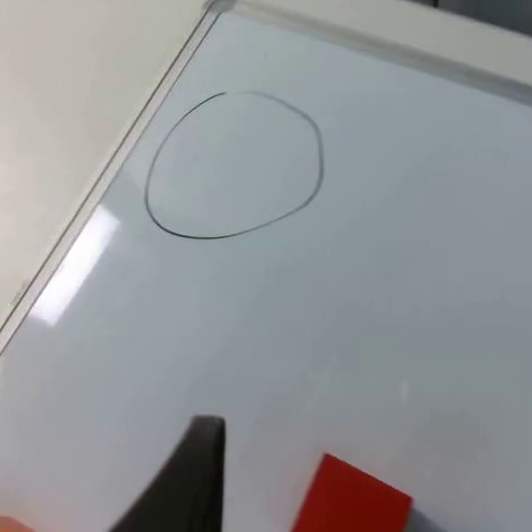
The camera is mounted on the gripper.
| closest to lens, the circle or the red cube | the red cube |
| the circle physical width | 127 millimetres |
